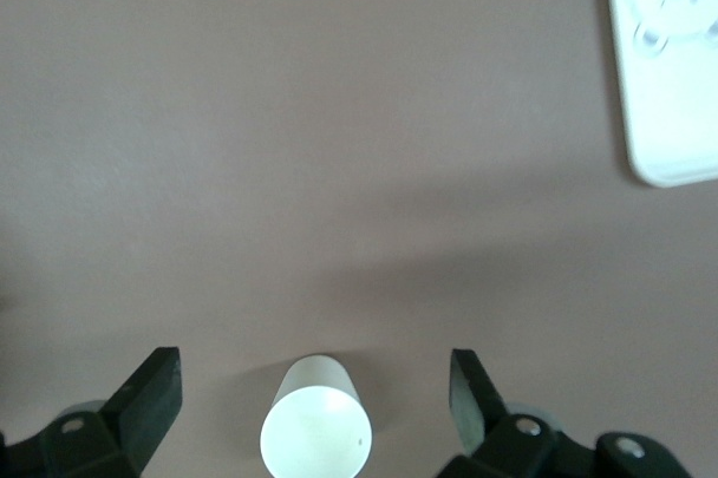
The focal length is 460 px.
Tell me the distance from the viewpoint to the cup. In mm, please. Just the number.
322
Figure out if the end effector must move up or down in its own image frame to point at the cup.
down
